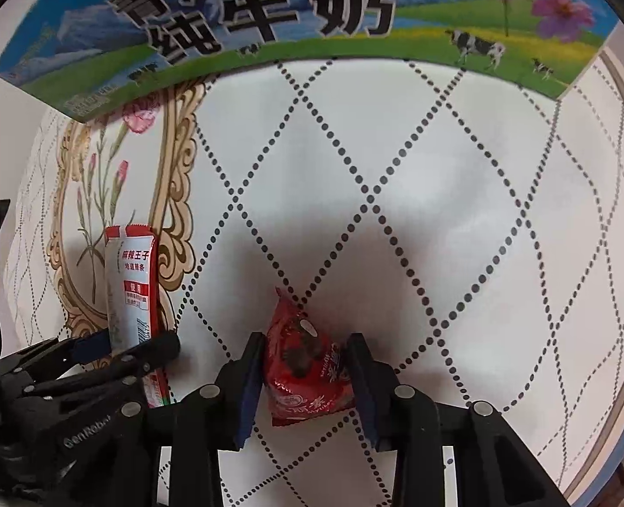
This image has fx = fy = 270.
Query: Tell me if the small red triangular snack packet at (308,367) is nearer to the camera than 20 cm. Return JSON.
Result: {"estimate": true}
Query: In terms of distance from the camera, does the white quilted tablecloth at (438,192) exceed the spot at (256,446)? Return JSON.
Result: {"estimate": false}
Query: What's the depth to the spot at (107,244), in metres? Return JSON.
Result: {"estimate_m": 0.148}
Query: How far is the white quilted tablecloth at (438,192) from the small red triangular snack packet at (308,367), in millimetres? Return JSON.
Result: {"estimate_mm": 81}
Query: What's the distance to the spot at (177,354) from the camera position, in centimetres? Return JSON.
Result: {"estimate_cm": 14.1}
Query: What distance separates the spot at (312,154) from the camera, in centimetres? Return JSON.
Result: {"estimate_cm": 10.6}
